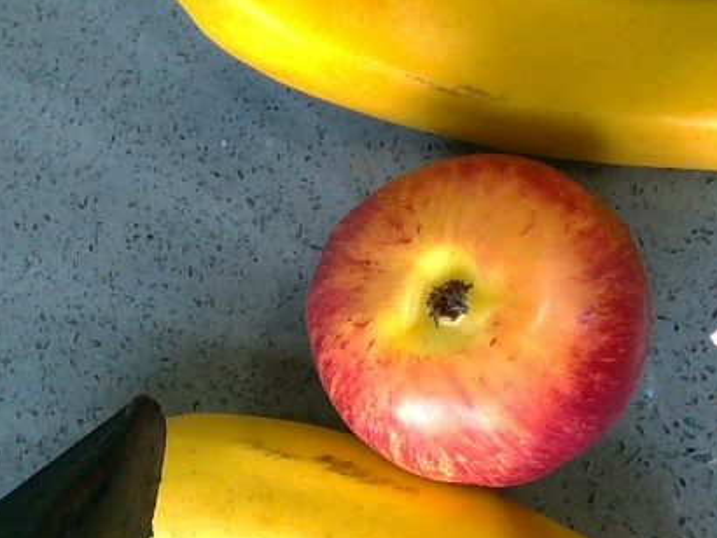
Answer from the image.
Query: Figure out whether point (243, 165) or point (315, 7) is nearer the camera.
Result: point (315, 7)
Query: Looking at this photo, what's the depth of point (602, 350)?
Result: roughly 12.1 cm
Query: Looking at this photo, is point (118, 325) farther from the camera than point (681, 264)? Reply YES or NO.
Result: YES
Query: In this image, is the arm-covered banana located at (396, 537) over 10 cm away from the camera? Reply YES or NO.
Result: YES
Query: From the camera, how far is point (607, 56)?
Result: roughly 15.3 cm
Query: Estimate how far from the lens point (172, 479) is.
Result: roughly 16.1 cm
